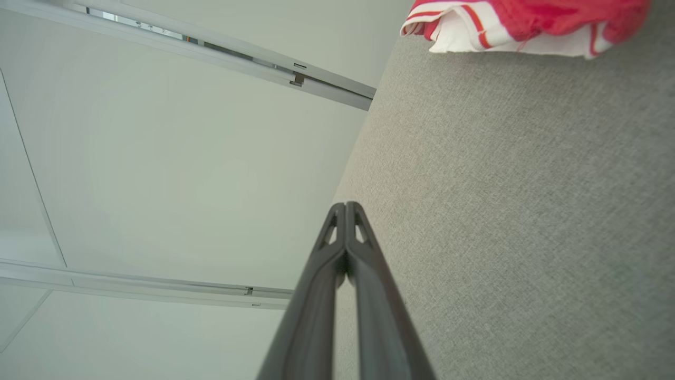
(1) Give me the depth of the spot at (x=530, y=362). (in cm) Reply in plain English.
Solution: Measured from the camera, the spot at (x=530, y=362) is 14.4 cm away.
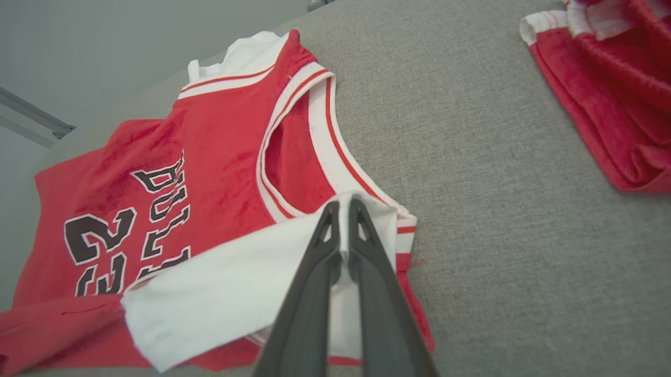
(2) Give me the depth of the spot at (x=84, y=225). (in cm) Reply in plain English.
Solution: Measured from the camera, the spot at (x=84, y=225) is 23.3 cm away.
